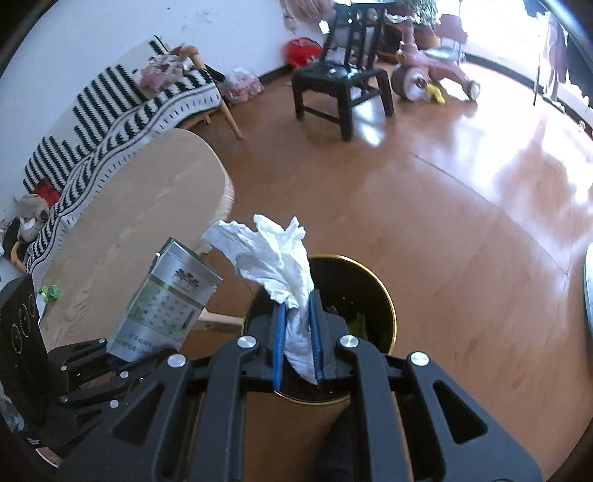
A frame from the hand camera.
dist the surface at (177, 322) to the surface at (383, 360)? 5.9 inches
What's the camera's distance to the surface at (292, 340)? 4.5 inches
am i right that the surface at (408, 301) is further from camera than the surface at (253, 172) nope
Roughly how much farther back than the surface at (383, 360) is the surface at (177, 322)? 3.2 inches
please estimate depth for the surface at (266, 377) 2.5 inches
I want to know how far the surface at (275, 341) is from the camera. 3.2 inches
What's the 3D distance the surface at (253, 172) to the surface at (292, 340)? 38.3 inches
Measure how far the surface at (408, 301) and the surface at (266, 377) are from each other. 22.7 inches
